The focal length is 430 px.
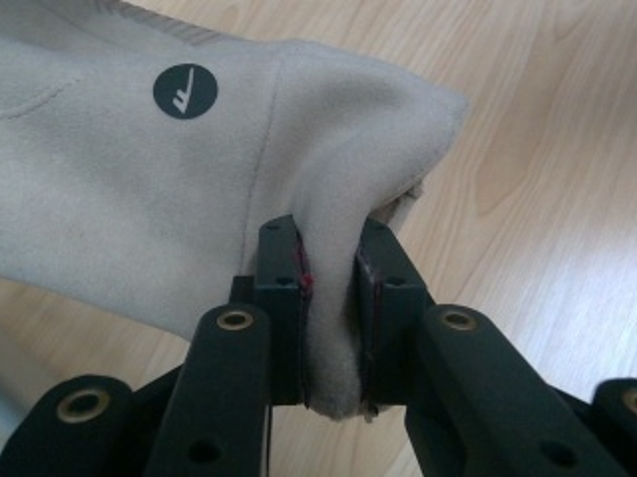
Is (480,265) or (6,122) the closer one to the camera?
(6,122)

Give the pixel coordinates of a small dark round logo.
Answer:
[184, 92]

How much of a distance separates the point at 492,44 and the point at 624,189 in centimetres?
11.6

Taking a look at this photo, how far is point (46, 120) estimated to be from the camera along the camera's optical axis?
109 mm

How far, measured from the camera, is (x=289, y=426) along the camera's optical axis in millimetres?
201

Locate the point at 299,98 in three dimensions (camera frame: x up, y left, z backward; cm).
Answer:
(3.6, 0.5, -11.1)

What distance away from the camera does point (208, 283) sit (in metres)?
0.101

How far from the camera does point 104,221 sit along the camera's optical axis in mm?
105

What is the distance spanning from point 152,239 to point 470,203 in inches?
7.04

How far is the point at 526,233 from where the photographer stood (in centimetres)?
22.4

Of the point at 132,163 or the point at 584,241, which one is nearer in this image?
the point at 132,163

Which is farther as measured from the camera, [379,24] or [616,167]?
[379,24]

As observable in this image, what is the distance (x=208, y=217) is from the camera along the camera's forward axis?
0.346ft

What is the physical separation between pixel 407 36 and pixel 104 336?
26.4cm

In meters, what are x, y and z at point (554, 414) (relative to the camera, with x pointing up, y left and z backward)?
(-0.021, -0.027, -0.053)

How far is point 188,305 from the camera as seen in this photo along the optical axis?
100 millimetres

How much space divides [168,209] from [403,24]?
249mm

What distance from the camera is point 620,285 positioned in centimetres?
20.9
